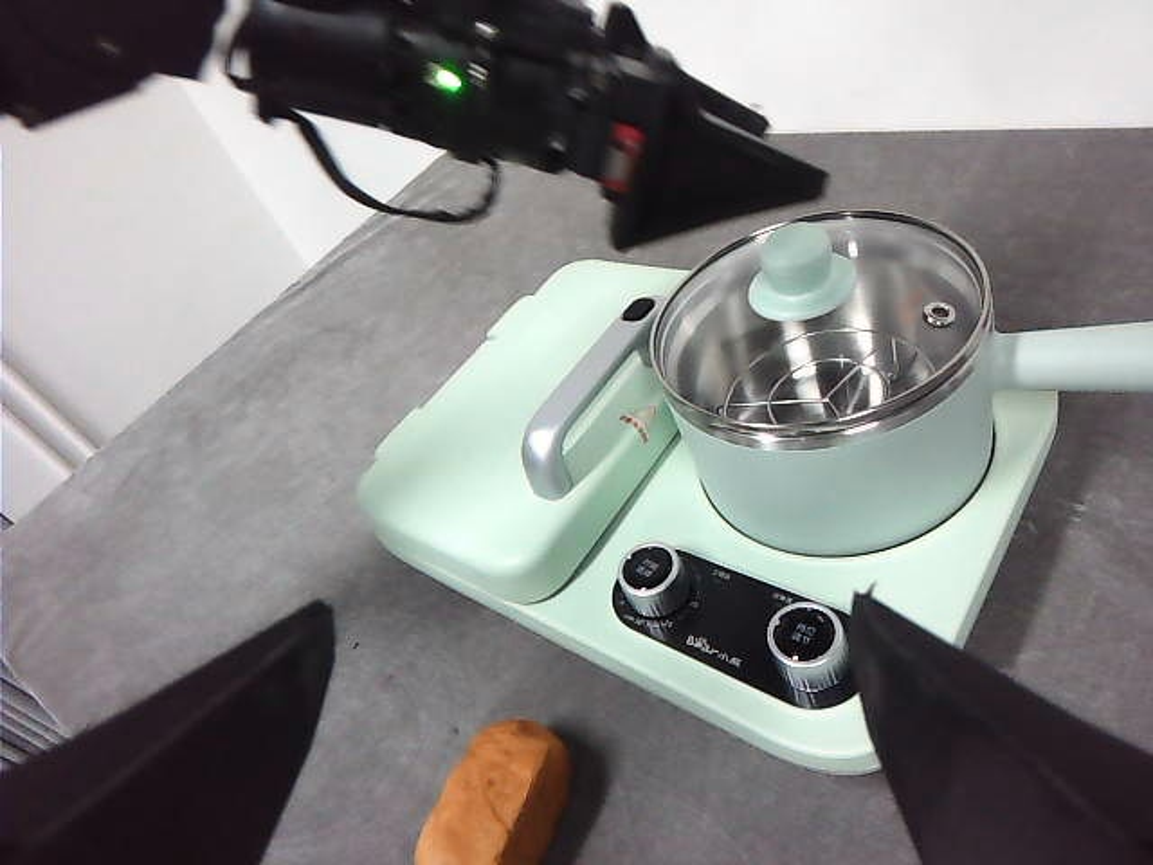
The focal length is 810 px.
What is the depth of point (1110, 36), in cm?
60.4
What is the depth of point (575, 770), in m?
0.430
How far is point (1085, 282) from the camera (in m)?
0.542
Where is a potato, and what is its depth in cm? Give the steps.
Pixel: (498, 795)
Endpoints: (448, 779), (556, 833)
Apparent span = sqrt((556 - 448)^2 + (833 - 779)^2) = 121 px
True span: about 6.0 cm
Depth = focal length * true span / apparent span = 810 * 6.0 / 121 = 40.2 cm
